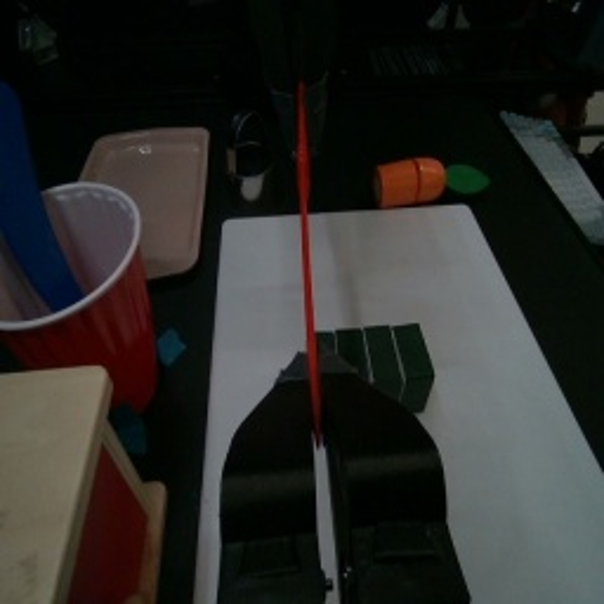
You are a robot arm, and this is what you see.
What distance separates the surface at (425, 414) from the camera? The depth of the surface at (425, 414) is 255 mm.
